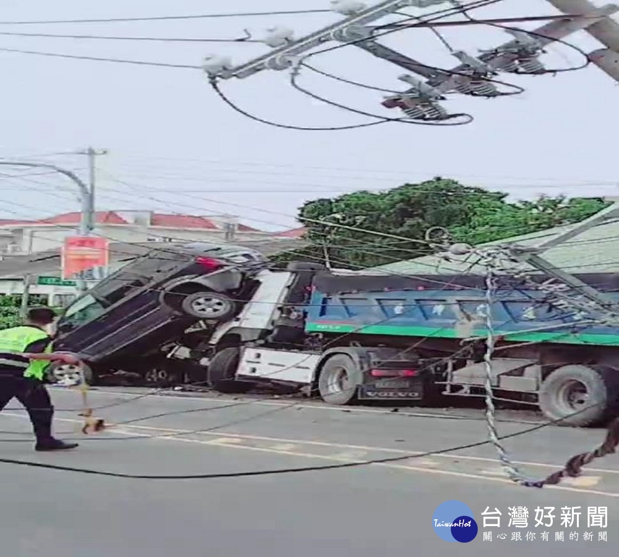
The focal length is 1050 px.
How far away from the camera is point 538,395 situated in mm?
13859

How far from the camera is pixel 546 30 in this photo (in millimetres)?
9062

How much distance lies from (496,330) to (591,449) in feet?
11.7

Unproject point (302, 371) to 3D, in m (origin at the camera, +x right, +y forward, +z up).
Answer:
(-0.11, 16.94, -1.49)

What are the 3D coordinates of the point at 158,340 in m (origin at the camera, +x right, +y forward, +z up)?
(-2.71, 18.89, -1.11)

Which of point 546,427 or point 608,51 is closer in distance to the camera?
point 608,51

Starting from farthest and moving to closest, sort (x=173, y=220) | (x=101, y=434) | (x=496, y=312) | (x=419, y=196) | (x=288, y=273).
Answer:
(x=173, y=220), (x=419, y=196), (x=288, y=273), (x=496, y=312), (x=101, y=434)

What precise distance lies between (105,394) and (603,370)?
907cm

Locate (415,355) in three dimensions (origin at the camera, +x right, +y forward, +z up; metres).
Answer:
(1.58, 15.77, -1.16)

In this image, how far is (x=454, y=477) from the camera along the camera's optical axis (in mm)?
8586

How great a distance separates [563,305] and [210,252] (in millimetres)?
7638

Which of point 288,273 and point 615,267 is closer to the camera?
point 615,267

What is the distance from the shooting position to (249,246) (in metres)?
21.4

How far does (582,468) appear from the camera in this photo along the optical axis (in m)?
8.16

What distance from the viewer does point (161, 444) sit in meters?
11.0

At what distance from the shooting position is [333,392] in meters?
16.3

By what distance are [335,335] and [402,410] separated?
1892 mm

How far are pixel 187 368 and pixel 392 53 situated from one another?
35.8ft

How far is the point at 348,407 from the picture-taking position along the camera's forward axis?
15836mm

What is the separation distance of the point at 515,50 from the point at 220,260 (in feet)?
28.2

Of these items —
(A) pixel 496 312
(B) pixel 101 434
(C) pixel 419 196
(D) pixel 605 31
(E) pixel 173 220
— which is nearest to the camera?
(D) pixel 605 31

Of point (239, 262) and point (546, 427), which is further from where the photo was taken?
point (239, 262)

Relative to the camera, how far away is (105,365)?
1962 cm
